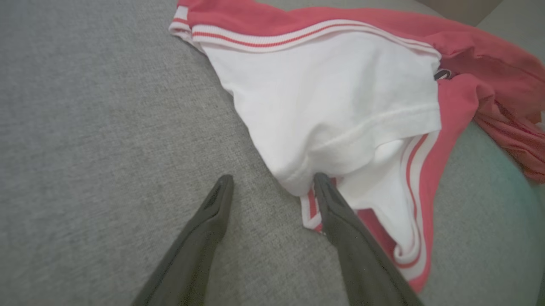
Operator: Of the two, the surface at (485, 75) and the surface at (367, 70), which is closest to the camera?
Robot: surface at (367, 70)
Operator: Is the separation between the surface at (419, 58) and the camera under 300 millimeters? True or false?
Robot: true
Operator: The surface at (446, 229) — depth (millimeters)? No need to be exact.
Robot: 138
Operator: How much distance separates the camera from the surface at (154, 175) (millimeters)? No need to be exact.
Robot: 93
